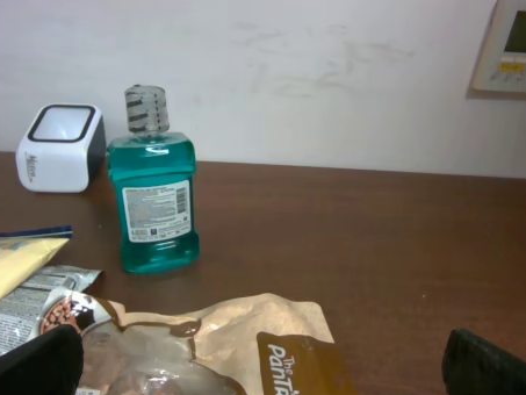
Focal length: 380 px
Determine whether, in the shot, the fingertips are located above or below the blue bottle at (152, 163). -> Below
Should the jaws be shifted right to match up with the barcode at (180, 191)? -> No
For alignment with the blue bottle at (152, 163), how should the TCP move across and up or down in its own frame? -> Left 9.3 cm and down 2.6 cm
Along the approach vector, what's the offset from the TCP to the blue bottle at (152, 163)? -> Roughly 23.2 cm
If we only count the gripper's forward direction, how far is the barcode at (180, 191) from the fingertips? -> Roughly 24.6 cm
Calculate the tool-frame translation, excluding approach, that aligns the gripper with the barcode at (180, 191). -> Left 7.5 cm and down 5.7 cm
